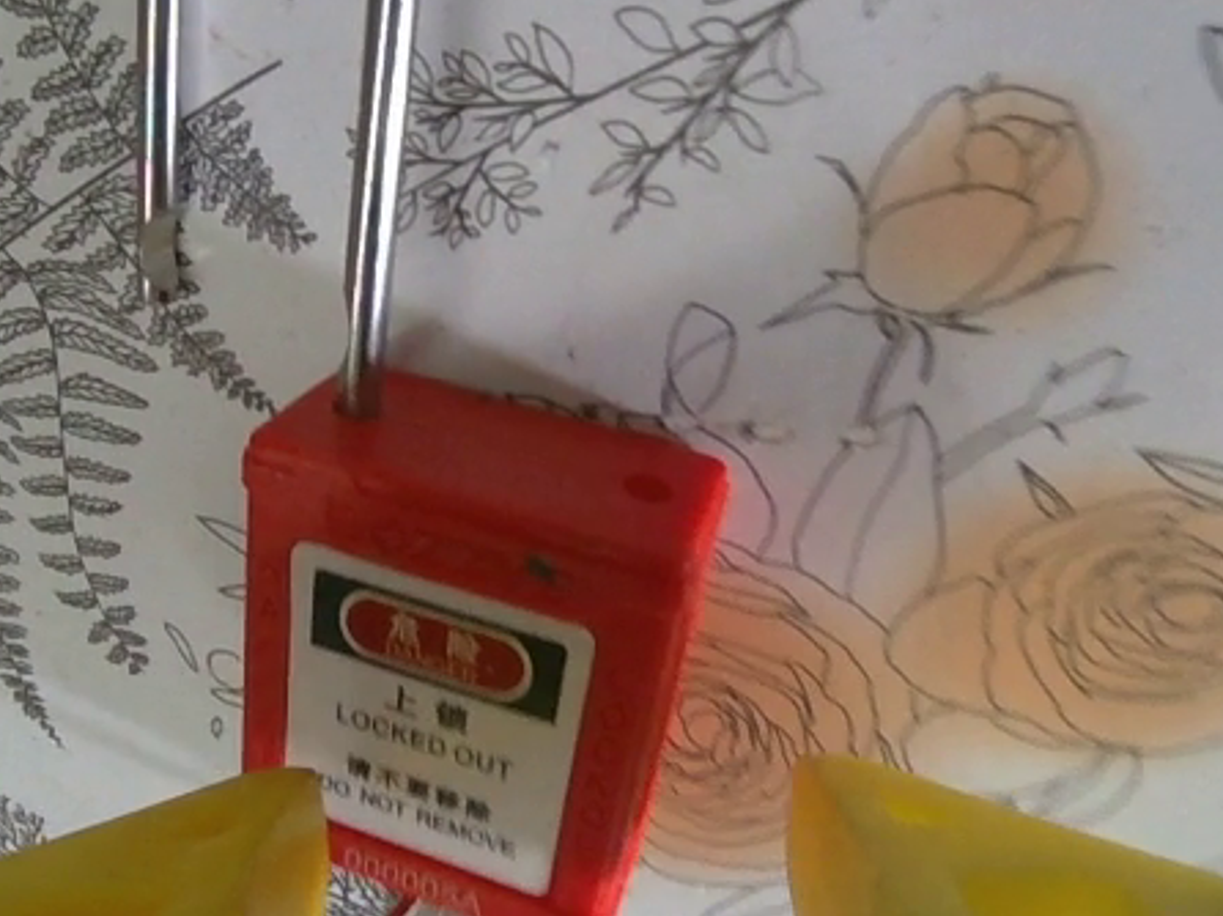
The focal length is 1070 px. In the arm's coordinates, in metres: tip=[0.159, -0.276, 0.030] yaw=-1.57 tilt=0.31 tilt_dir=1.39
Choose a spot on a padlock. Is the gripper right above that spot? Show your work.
Padlock: pixel (478, 566)
Going straight down, the gripper lands at: (559, 815)
Error right in the image ≈ -0.006 m
Error up in the image ≈ 0.025 m
Image right, in the arm's axes = (cos(yaw), sin(yaw)) = (cos(-1.57), sin(-1.57)) = (0.001, -1.000)
Image up, in the arm's axes = (-sin(yaw), cos(yaw)) = (1.000, 0.001)
Move = error right * image right + error up * image up = -0.006 * (0.001, -1.000) + 0.025 * (1.000, 0.001) = (0.025, 0.006) m
Goal = tip + move = (0.159, -0.276) + (0.025, 0.006) = (0.184, -0.270) m
Length of the move = sqrt(0.025^2 + 0.006^2) = 0.026 m
Lined up (within 0.02 m)? 0.026 >= 0.02, so no
